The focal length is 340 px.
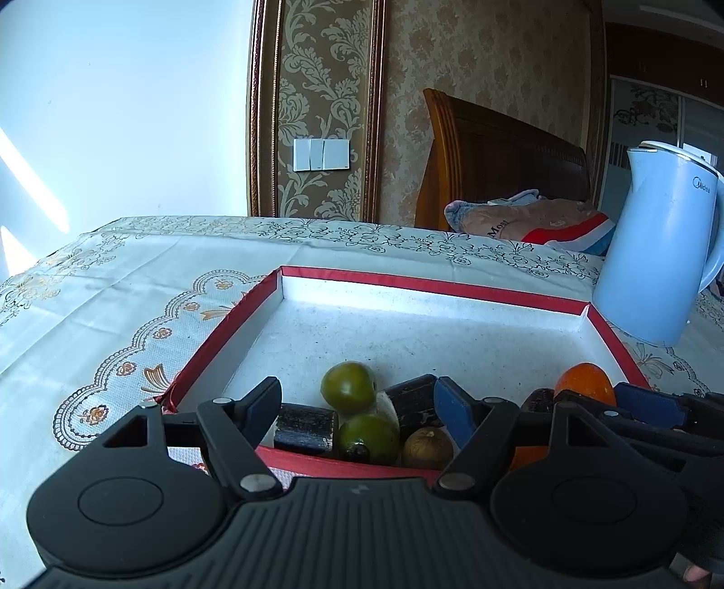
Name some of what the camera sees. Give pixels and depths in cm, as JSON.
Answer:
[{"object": "red-rimmed tray", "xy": [217, 335], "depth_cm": 22.4}, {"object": "wooden chair", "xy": [497, 153], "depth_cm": 124.7}, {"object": "brown fruit", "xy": [427, 449], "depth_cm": 15.8}]

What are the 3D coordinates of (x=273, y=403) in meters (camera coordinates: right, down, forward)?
(-0.034, 0.040, 0.128)

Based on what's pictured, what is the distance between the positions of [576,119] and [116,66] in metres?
2.662

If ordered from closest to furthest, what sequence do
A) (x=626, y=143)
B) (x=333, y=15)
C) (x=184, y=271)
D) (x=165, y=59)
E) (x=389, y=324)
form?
(x=389, y=324)
(x=184, y=271)
(x=165, y=59)
(x=333, y=15)
(x=626, y=143)

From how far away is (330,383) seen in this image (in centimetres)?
19.9

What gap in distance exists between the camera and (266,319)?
0.955ft

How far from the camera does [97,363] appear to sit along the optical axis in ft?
0.722

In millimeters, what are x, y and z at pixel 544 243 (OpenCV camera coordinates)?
(575, -180, 931)

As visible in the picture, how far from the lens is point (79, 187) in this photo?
0.588 m

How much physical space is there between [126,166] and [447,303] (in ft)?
2.656

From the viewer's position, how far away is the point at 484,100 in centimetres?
122.6

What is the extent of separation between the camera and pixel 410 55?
3.070 feet

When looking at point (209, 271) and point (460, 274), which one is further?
point (460, 274)

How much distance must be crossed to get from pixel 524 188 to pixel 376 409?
158.3 centimetres

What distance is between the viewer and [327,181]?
0.925 m

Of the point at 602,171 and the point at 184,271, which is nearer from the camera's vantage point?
the point at 184,271

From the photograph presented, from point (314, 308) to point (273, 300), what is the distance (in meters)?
0.040

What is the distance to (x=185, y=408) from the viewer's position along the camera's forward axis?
176 mm
